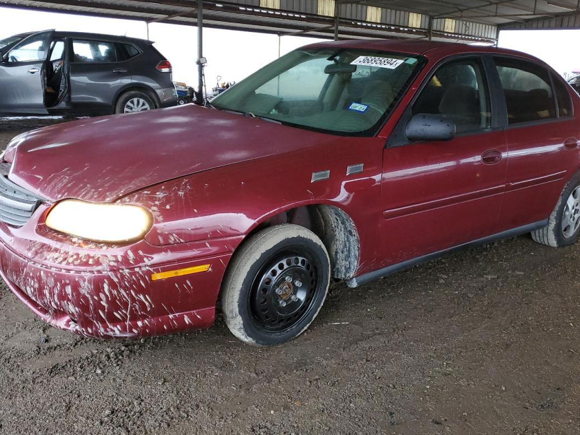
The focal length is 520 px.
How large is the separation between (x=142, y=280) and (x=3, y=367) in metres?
0.83

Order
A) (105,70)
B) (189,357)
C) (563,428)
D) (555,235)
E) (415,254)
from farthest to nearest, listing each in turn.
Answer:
(105,70)
(555,235)
(415,254)
(189,357)
(563,428)

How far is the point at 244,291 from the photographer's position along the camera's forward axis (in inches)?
93.4

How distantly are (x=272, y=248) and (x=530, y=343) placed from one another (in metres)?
1.50

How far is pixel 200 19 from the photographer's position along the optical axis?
17.7 metres

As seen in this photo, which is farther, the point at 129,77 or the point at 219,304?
the point at 129,77

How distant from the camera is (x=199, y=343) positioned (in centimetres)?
262

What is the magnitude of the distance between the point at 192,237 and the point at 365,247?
996 mm

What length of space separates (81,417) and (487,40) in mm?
32720

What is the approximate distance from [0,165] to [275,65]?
1.83m

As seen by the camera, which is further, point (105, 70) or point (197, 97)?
point (105, 70)

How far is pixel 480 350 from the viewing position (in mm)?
2657

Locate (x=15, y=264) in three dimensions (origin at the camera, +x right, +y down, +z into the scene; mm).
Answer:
(-1140, 196, 2235)

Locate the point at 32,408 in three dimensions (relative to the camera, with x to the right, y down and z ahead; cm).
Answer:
(-100, 75, 210)

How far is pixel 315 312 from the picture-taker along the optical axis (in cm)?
274

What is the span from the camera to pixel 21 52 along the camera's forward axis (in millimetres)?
8351

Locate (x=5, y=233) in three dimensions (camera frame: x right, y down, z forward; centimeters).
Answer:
(-123, 7, 232)

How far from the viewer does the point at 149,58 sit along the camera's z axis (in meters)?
9.32

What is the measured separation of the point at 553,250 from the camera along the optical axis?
4.10 metres

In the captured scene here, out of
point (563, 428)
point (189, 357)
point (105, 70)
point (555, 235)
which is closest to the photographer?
point (563, 428)

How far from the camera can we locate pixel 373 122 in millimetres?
2796

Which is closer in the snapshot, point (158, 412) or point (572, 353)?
point (158, 412)

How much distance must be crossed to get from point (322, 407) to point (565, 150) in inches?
107
